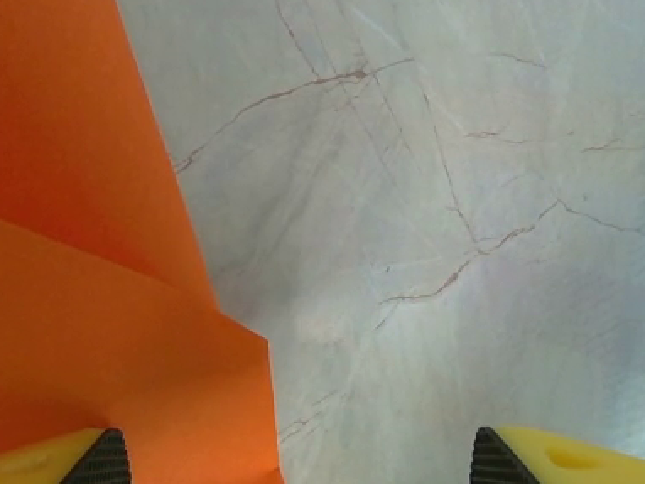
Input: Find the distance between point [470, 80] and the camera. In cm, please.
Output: Looks like 13.5 centimetres.
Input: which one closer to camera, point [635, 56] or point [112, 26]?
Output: Point [112, 26], I think.
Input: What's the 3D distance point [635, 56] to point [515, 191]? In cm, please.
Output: My estimate is 6.6 centimetres.
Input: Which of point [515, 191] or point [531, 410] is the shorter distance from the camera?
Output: Point [515, 191].
